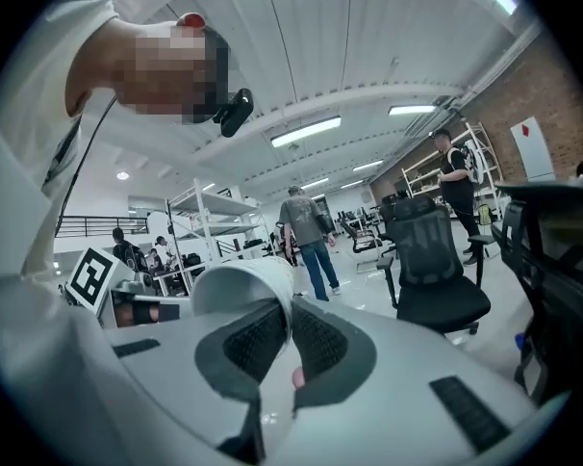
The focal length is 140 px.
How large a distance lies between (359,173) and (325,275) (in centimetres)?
461.8

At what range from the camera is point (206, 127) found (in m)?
1.671

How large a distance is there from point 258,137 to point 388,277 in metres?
2.827

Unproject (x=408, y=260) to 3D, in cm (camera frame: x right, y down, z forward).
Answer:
(90.4, 21.9, 94.7)

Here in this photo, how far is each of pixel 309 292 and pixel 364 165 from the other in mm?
4696

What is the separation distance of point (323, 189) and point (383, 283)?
4693 mm

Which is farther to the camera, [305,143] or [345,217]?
[345,217]

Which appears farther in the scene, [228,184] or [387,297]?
[228,184]

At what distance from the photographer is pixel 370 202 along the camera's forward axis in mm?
5844

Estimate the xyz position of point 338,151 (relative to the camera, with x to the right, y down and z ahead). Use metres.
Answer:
(1.334, -2.298, 3.684)

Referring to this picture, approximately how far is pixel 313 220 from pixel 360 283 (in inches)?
48.28

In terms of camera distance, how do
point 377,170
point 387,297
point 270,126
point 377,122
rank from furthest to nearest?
point 377,170 > point 377,122 > point 270,126 > point 387,297

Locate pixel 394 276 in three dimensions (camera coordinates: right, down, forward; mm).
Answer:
(1484, 638, 1803)

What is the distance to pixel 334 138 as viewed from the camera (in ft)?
10.017

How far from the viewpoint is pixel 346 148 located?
364.8 centimetres

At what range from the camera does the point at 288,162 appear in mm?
3682

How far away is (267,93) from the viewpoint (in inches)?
57.94

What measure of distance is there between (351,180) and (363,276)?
4558mm

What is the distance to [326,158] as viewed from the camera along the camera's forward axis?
3.970m

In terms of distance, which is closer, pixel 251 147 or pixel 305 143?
pixel 251 147

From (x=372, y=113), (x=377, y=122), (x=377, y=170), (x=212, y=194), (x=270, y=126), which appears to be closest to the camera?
(x=212, y=194)

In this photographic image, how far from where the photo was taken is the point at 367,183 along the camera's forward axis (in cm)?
593.1

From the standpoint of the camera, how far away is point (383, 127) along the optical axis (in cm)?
288.6
